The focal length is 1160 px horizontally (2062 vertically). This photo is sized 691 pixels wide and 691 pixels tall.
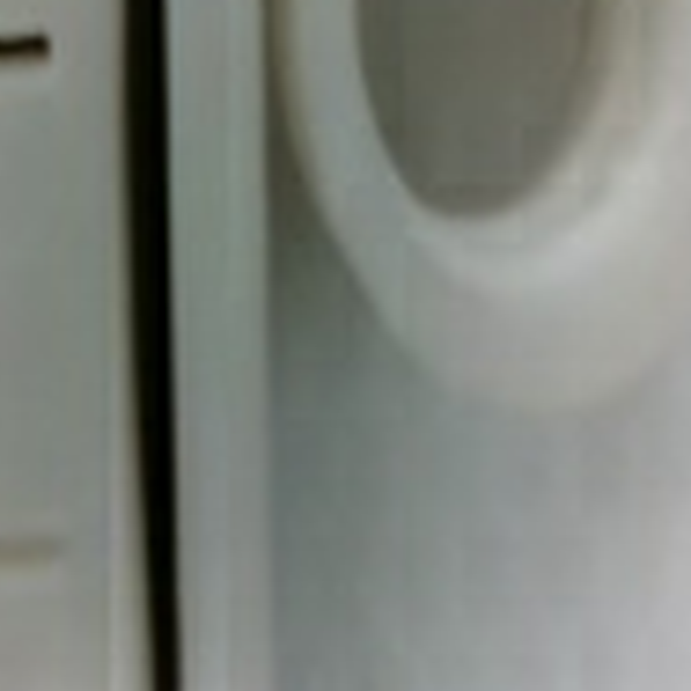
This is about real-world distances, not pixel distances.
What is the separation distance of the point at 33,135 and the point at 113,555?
0.059 ft

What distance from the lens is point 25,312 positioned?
79 millimetres

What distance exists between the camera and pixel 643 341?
87 millimetres

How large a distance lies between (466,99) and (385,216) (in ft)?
0.089

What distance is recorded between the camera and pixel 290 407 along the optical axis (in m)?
0.109

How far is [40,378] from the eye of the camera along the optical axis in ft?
0.262

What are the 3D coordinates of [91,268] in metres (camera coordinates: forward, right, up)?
(0.080, -0.018, 0.003)

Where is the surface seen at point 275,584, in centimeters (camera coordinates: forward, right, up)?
(11.0, -0.7, -1.3)

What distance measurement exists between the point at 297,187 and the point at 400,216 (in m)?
0.023

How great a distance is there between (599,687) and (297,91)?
0.169 ft

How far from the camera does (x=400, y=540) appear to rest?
0.367 feet

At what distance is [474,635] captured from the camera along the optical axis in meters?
0.114

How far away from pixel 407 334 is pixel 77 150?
25mm

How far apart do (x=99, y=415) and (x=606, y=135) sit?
0.043m

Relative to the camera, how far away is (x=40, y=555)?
8.1 cm

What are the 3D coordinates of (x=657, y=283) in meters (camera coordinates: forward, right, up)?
(0.087, 0.022, 0.003)

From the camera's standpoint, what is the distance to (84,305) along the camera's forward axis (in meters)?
0.080

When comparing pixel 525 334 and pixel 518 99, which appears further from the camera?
pixel 518 99

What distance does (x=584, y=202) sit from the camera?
0.094m

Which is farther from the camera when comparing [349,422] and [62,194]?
[349,422]
